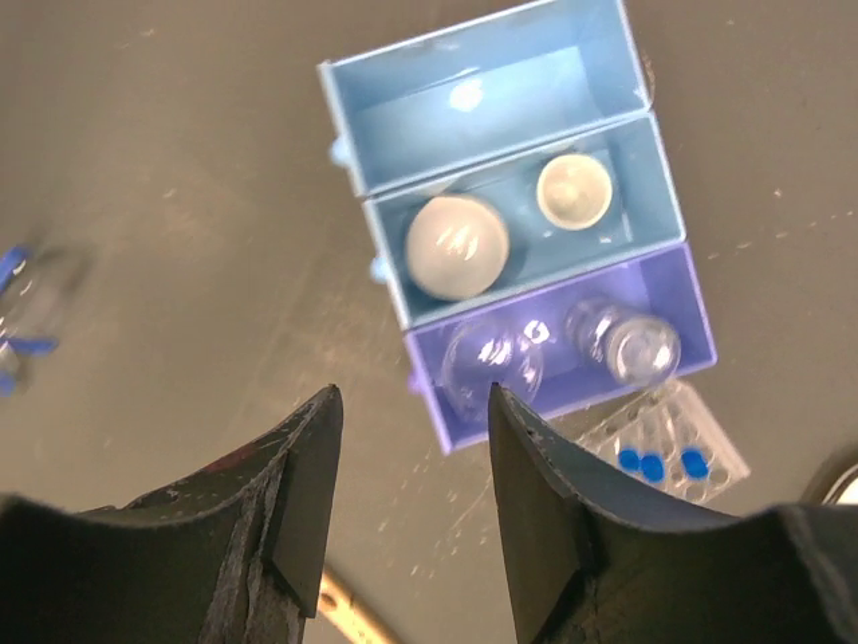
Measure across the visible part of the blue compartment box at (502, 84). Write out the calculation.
True size ≈ 16.7 cm
Edge pixels: (338, 132), (633, 47)
Apparent size = sqrt((633 - 338)^2 + (132 - 47)^2) = 307 px
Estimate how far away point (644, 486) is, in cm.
8.3
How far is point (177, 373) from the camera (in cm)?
37.5
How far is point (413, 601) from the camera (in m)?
0.39
